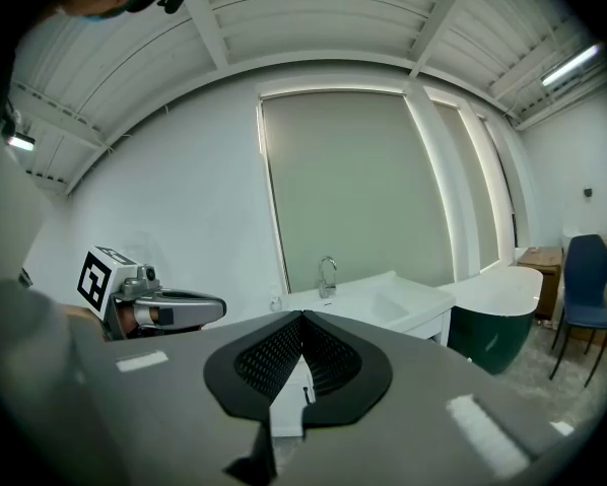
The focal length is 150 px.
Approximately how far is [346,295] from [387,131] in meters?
1.479

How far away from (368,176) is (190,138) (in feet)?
5.011

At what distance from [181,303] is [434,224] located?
5.462ft

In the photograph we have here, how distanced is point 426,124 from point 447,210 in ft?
2.939

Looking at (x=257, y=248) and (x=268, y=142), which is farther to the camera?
(x=268, y=142)

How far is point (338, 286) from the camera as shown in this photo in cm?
94.8

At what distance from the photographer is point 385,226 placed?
1.117m

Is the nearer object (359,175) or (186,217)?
(186,217)

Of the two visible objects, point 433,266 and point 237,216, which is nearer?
point 237,216

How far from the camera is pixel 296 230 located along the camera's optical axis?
1.105 m

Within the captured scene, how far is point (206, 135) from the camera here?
96.0 centimetres

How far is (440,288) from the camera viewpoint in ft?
2.902

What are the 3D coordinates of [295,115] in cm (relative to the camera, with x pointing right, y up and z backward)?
(-7.0, 113.0, -111.5)

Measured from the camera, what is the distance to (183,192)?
0.955m

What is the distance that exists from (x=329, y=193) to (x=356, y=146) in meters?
0.505

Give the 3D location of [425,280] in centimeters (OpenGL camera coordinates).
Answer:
(106.8, -33.7, -111.8)

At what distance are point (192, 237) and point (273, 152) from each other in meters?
0.894

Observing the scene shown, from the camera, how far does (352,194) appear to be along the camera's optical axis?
111.5 centimetres

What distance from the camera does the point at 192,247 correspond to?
0.952m

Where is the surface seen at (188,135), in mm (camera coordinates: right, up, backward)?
(-989, 911, -960)

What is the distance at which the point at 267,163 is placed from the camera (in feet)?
3.595
